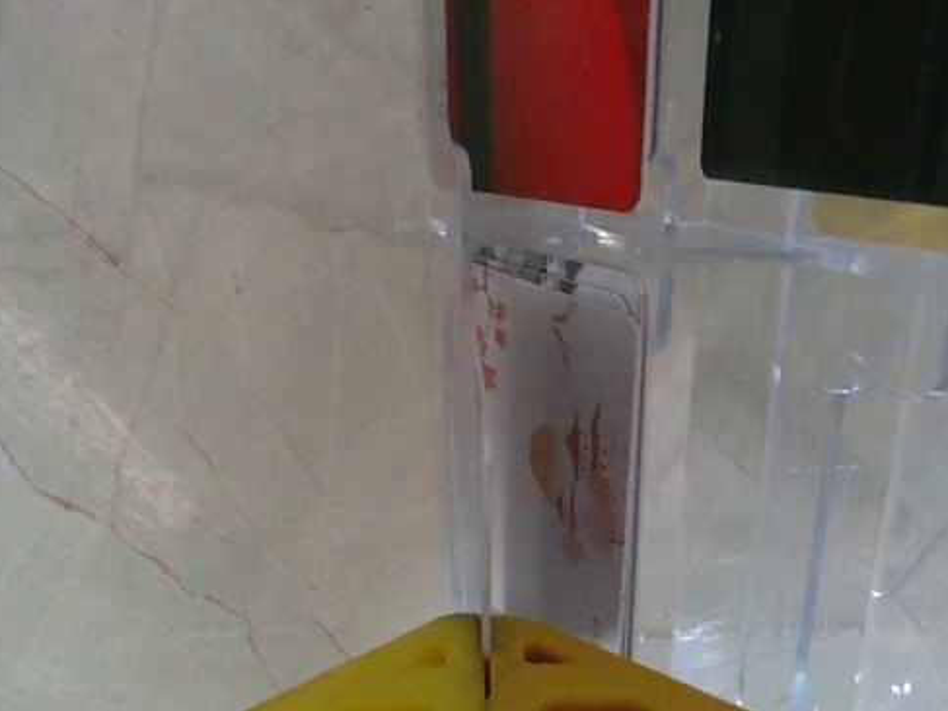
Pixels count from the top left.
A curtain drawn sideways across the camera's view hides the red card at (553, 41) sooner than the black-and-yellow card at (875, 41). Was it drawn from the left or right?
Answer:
left
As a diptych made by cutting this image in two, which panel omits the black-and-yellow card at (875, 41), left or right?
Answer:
left
